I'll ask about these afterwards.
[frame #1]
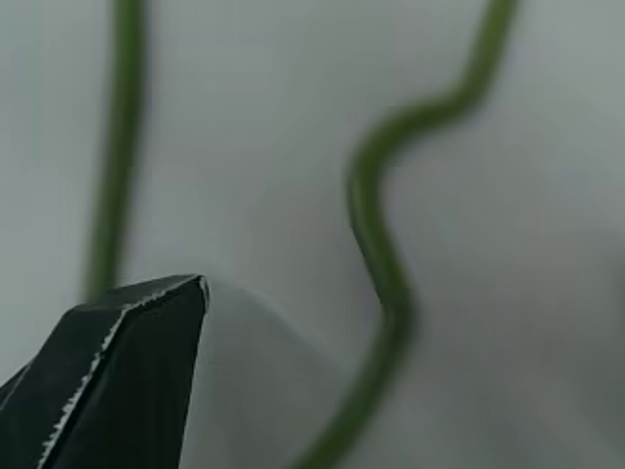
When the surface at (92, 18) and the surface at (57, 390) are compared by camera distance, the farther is the surface at (92, 18).
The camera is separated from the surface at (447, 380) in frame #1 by 12 cm.
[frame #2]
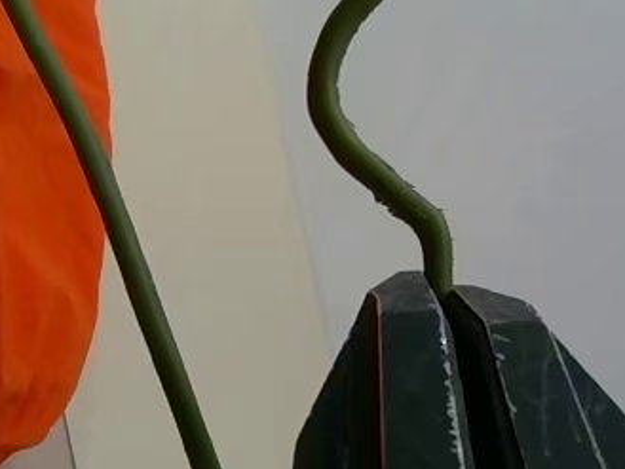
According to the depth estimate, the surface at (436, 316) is 8 cm from the camera.
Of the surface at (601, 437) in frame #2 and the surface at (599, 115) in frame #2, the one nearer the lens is the surface at (601, 437) in frame #2.
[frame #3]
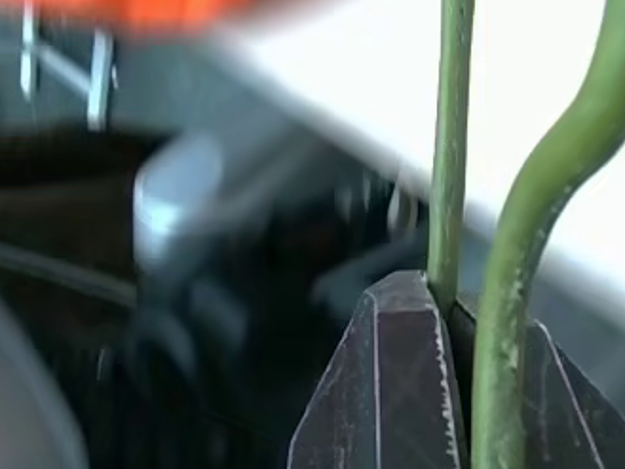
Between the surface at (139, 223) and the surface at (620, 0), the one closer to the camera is the surface at (620, 0).
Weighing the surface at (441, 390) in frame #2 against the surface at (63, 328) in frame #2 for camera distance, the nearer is the surface at (441, 390) in frame #2.
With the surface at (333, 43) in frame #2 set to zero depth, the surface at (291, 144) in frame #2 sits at 52 cm.
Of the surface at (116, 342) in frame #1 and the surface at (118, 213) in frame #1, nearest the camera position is the surface at (116, 342) in frame #1.
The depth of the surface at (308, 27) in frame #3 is 22 cm.
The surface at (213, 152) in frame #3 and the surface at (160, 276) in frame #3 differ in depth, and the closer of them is the surface at (160, 276) in frame #3.
